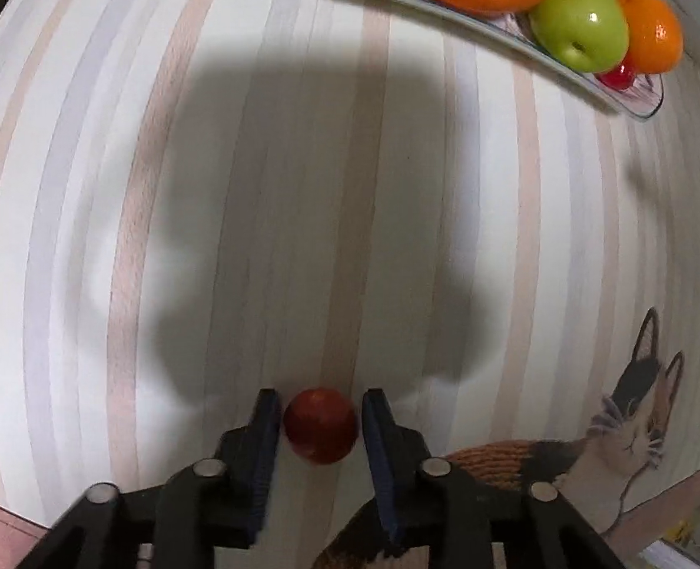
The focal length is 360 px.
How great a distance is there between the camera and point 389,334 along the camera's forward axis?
0.425 feet

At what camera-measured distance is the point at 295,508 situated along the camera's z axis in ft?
0.393

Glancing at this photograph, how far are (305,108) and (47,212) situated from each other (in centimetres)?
11.2

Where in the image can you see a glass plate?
(640, 105)

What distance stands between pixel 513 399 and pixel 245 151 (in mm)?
148

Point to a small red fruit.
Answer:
(618, 76)

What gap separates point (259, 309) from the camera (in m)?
0.120

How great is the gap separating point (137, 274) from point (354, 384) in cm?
8.8

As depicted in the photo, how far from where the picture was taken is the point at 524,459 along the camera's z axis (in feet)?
0.463

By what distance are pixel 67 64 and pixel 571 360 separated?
0.914 feet

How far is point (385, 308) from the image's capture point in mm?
130

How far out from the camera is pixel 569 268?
150 millimetres

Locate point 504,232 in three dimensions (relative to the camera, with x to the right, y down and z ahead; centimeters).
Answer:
(6.5, -2.2, 14.2)

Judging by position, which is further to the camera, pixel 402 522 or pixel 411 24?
pixel 411 24

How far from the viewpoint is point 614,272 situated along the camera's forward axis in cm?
15.8

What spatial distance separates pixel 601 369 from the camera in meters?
0.154

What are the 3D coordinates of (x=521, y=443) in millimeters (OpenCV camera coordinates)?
(81, 72, 142)

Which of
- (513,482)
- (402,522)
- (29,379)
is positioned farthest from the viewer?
(513,482)

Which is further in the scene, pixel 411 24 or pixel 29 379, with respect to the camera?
pixel 411 24
